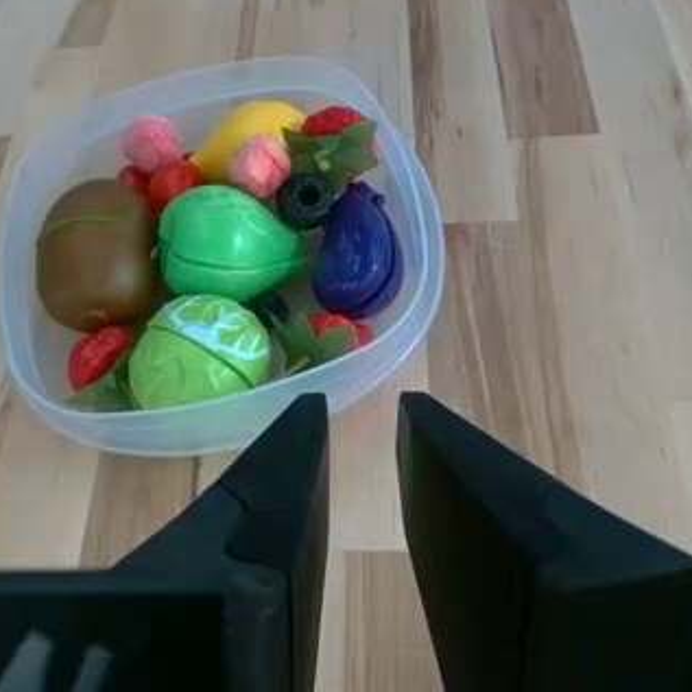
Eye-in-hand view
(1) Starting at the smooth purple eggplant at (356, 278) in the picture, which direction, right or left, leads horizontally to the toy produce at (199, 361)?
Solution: left
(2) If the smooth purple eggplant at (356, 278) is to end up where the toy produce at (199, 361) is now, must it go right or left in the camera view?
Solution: left
